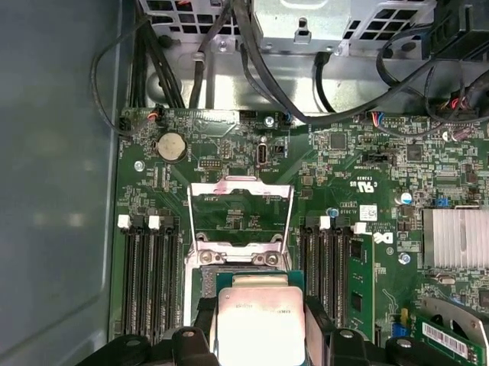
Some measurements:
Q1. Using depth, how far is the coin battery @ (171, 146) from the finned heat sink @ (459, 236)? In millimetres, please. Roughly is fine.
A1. 213 millimetres

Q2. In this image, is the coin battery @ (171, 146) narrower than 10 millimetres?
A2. no

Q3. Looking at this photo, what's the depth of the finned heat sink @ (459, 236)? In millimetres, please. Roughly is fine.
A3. 211 millimetres

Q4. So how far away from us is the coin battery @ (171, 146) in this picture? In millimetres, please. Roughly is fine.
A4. 218 millimetres

